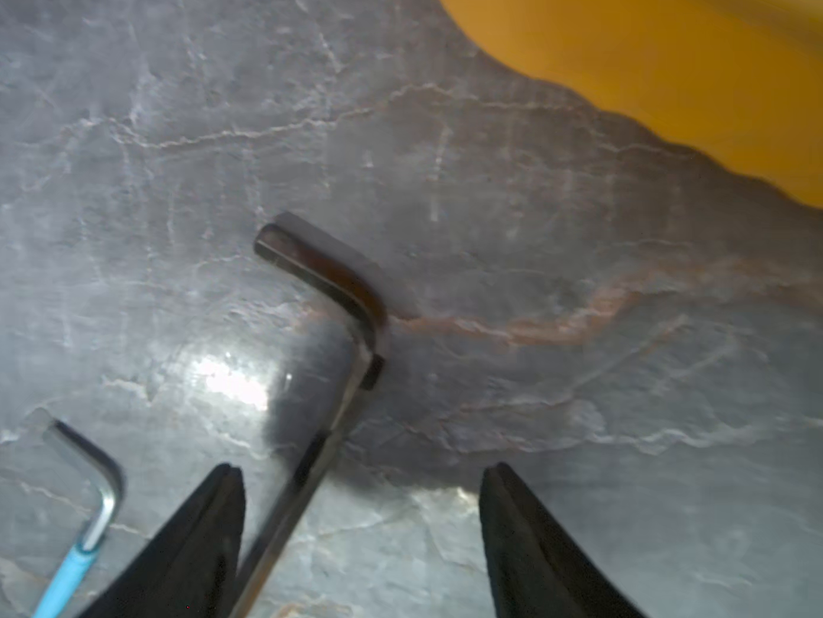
- What distance lies between the shallow yellow plastic storage box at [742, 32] and the tips of the gripper? Round it.
- The shallow yellow plastic storage box is located 0.13 m from the end effector's fingertips.
